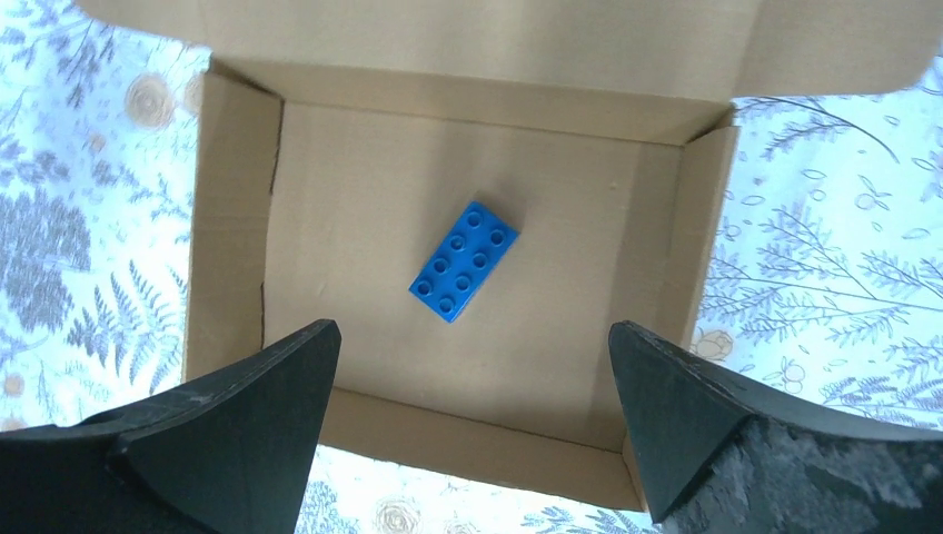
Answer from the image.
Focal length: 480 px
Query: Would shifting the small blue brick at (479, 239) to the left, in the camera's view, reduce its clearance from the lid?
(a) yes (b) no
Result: (b) no
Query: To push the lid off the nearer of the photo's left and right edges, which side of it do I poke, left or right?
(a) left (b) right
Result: (a) left
